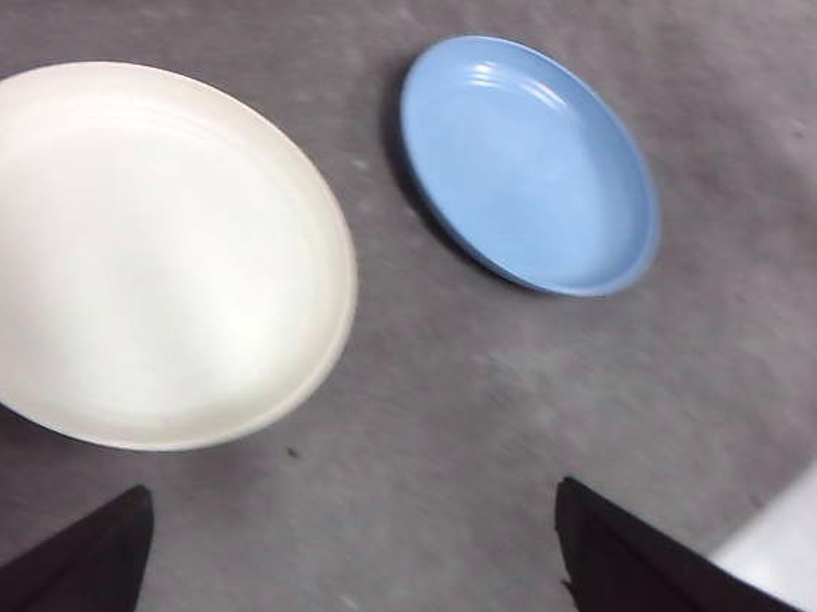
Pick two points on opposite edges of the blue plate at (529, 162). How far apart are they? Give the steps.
Actual span ≈ 20.7 cm
Edge pixels: (416, 59), (635, 278)
Apparent span = √((635 − 416)² + (278 − 59)²) = 310 px
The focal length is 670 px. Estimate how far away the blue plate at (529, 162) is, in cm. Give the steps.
Depth = focal length × actual span / apparent span = 670 × 20.7 / 310 = 44.7 cm
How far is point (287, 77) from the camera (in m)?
0.42
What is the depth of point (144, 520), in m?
0.12
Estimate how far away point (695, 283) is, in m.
0.51
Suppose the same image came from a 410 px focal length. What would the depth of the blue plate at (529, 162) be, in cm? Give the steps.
Depth = focal length × actual span / apparent span = 410 × 20.7 / 310 = 27.4 cm
